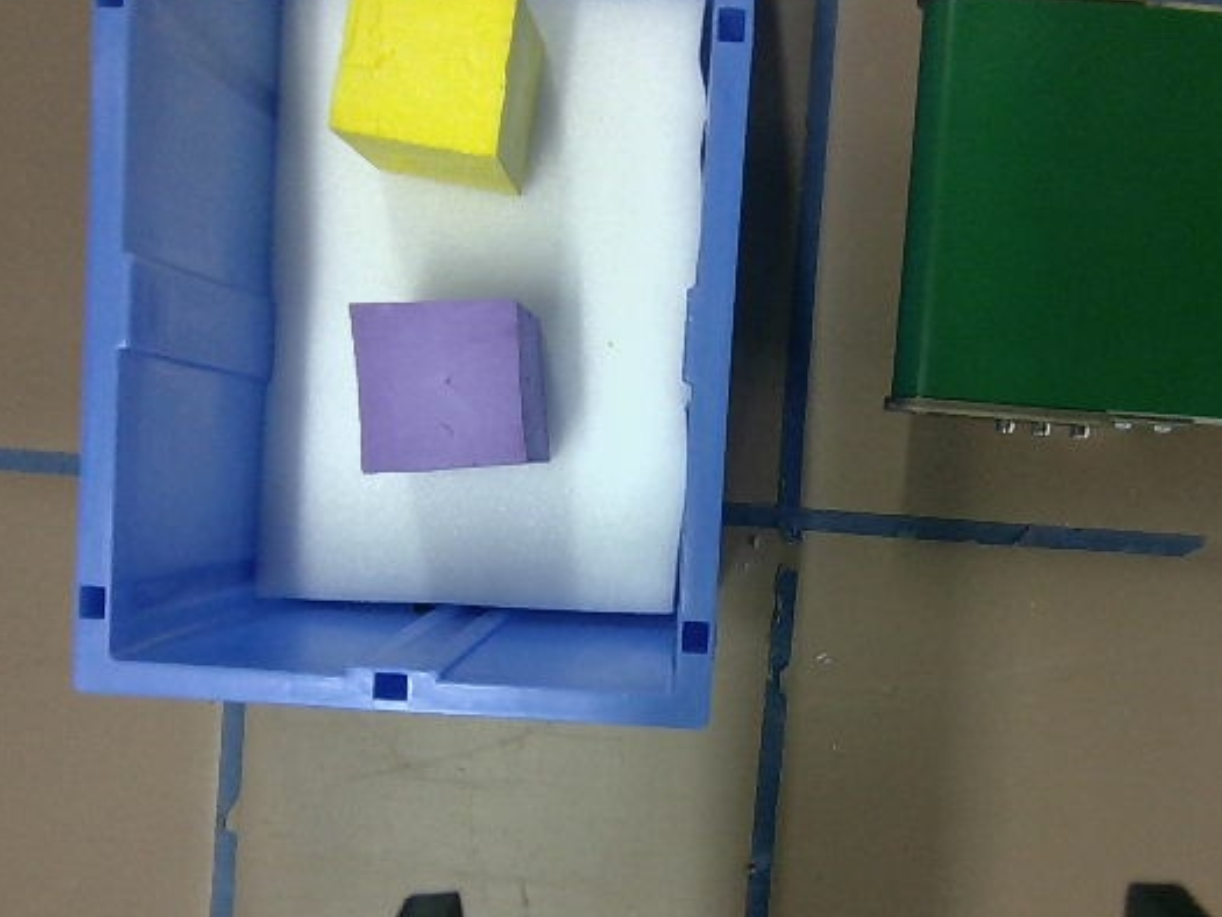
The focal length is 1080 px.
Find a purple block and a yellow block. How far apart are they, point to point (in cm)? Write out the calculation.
Purple block: pixel (445, 385), depth ≈ 37.3 cm
Yellow block: pixel (434, 77), depth ≈ 36.7 cm
Difference in the image plane ≈ 10.4 cm
Depth difference = 37.3 − 36.7 = 0.6 cm
Straight-line distance = √(difference in the image plane² + depth difference²) = √(10.4² + 0.6²) = 10.4 cm
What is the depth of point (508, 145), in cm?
38.7
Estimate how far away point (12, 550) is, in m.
0.471
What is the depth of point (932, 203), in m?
0.391
